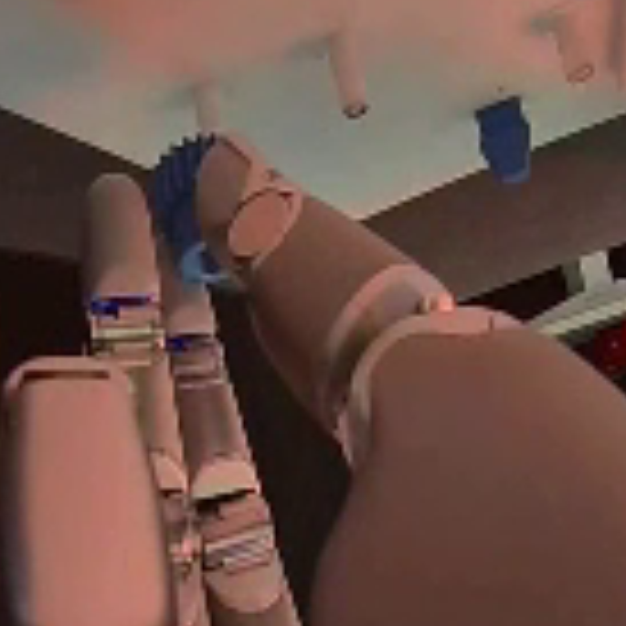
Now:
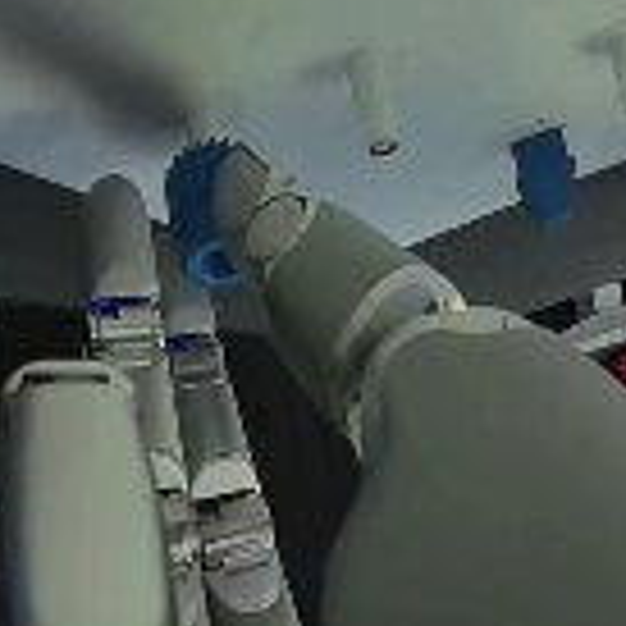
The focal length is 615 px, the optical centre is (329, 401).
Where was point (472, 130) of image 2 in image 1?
[437, 98]
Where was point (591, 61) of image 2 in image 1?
[537, 38]
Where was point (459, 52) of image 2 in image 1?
[418, 31]
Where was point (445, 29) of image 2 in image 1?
[405, 12]
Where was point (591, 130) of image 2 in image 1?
[544, 98]
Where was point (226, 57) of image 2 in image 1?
[225, 36]
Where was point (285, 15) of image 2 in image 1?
[273, 3]
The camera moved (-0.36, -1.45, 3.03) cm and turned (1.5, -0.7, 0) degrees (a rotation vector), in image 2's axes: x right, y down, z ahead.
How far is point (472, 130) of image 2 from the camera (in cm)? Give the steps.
Match in image 1: (437, 98)
Lens distortion: too large to triangulate
Depth ≈ 18.7 cm
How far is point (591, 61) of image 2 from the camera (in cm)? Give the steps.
Match in image 1: (537, 38)
Lens distortion: too large to triangulate
Depth ≈ 16.0 cm
